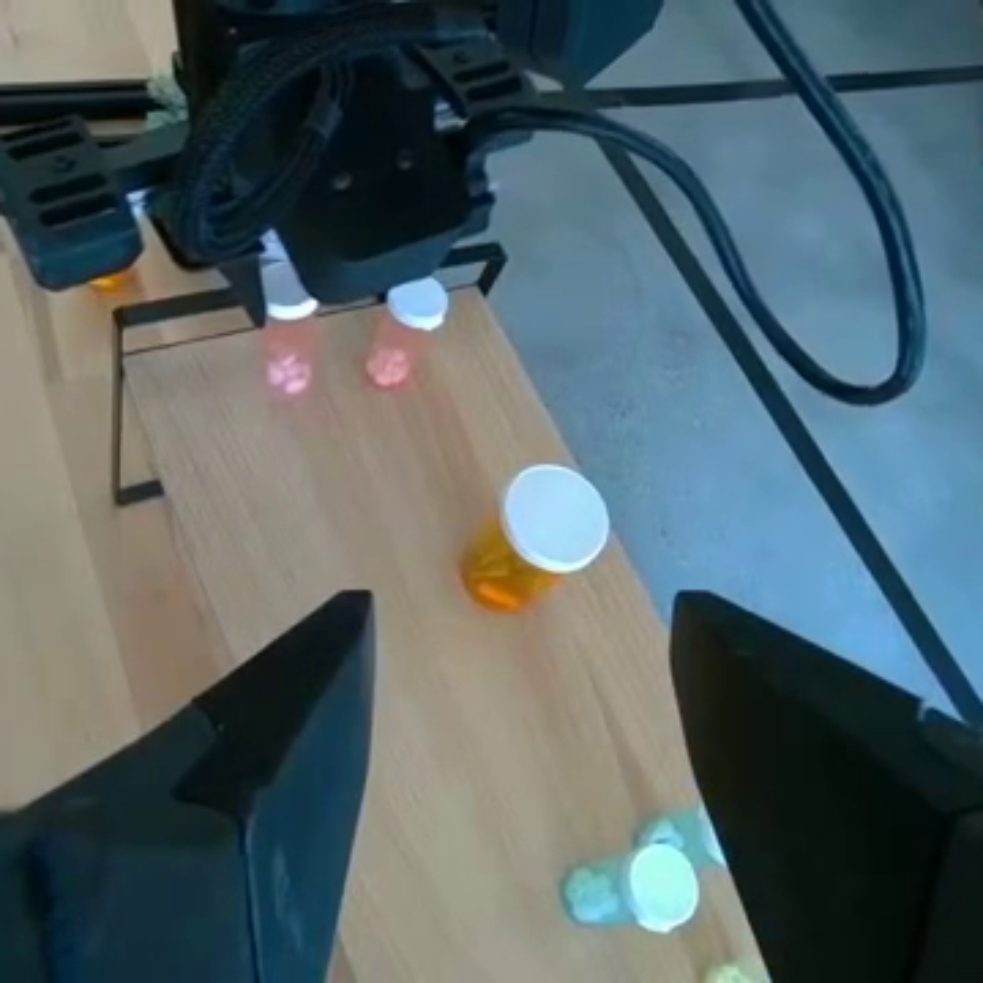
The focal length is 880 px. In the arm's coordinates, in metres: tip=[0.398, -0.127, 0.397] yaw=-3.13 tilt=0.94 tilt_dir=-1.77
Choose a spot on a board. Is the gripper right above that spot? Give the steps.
Board: pixel (337, 547)
Where the gripper would land: (227, 927)
Gap right in the image ≈ 0.020 m
Gap up in the image ≈ 0.140 m
Image right, in the arm's axes = (cos(yaw), sin(yaw)) = (cos(-3.13), sin(-3.13)) = (-1.000, -0.012)
Image up, in the arm's axes = (-sin(yaw), cos(yaw)) = (0.012, -1.000)
Move = gap right * image right + gap up * image up = 0.020 * (-1.000, -0.012) + 0.140 * (0.012, -1.000) = (-0.018, -0.140) m
New position = tip + move = (0.398, -0.127) + (-0.018, -0.140) = (0.380, -0.267) m
Distance to move = sqrt((-0.018)^2 + (-0.140)^2) = 0.141 m
Lined up (within 0.02 m)? 0.141 >= 0.02, so no
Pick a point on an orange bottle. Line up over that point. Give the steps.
Orange bottle: pixel (531, 542)
Where the gripper would land: (227, 927)
Gap right in the image ≈ 0.084 m
Gap up in the image ≈ 0.120 m
Image right, in the arm's axes = (cos(yaw), sin(yaw)) = (cos(-3.13), sin(-3.13)) = (-1.000, -0.012)
Image up, in the arm's axes = (-sin(yaw), cos(yaw)) = (0.012, -1.000)
Move = gap right * image right + gap up * image up = 0.084 * (-1.000, -0.012) + 0.120 * (0.012, -1.000) = (-0.083, -0.121) m
New position = tip + move = (0.398, -0.127) + (-0.083, -0.121) = (0.315, -0.248) m
Distance to move = sqrt((-0.083)^2 + (-0.121)^2) = 0.147 m
Lined up before the move (within 0.02 m)? 0.147 >= 0.02, so no
